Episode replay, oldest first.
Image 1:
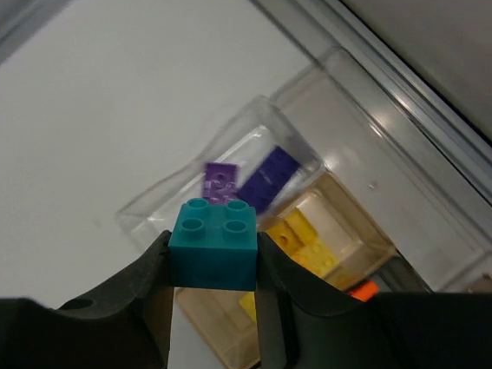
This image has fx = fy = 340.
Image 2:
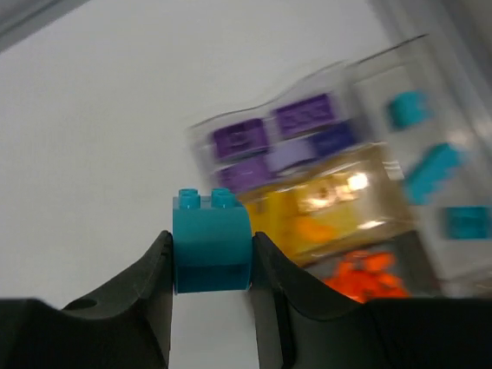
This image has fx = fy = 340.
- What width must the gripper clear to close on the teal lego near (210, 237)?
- 1.2 inches
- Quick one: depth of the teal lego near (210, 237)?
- 5.3 inches
